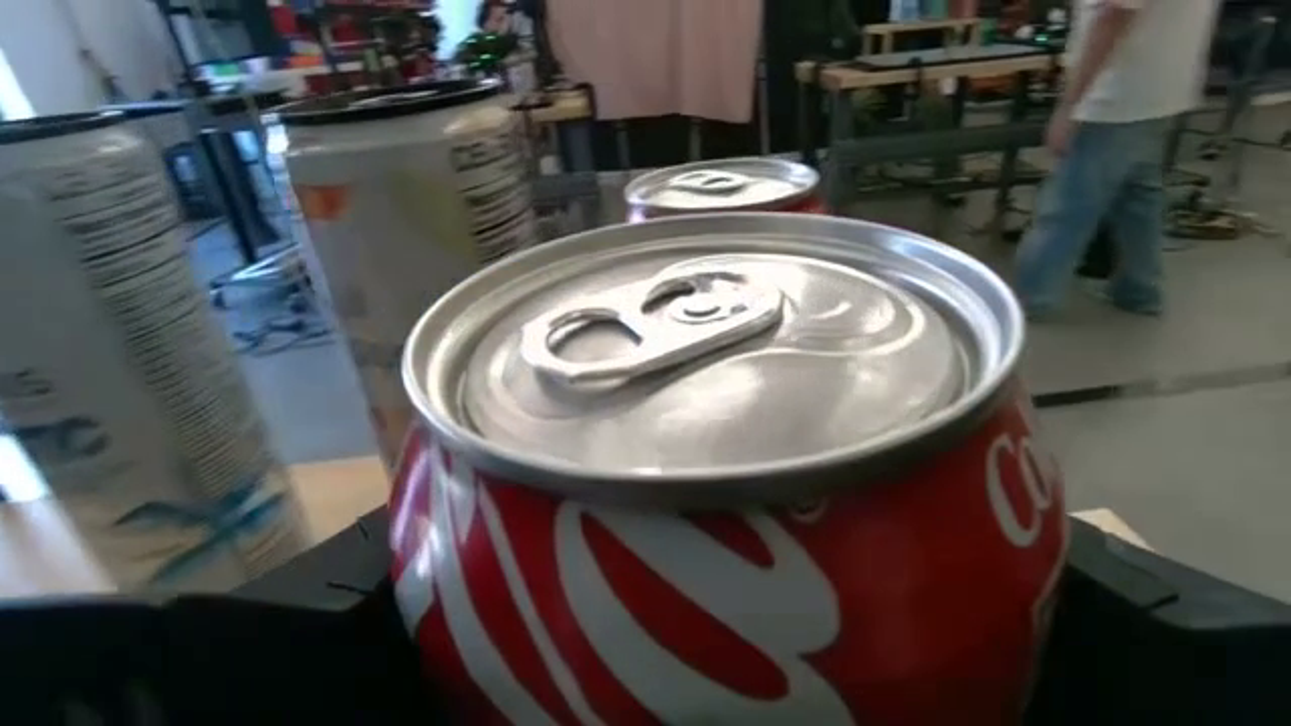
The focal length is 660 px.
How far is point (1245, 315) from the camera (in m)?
2.47
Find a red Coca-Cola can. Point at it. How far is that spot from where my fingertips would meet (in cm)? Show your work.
Where the fingertips would meet: at (721, 474), depth ~ 10.9 cm
Red Coca-Cola can: at (729, 533), depth ~ 5.1 cm
Forward = object depth - fingertip depth = 5.1 - 10.9 = -5.8 cm
Right of the fingertips ~ -0.5 cm
Down from the fingertips ~ -0.5 cm
Total distance = sqrt(forward**2 + right**2 + down**2) = sqrt((-5.8)**2 + (-0.5)**2 + (-0.5)**2) = 5.8 cm
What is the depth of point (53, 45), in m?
4.10
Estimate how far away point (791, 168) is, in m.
0.20
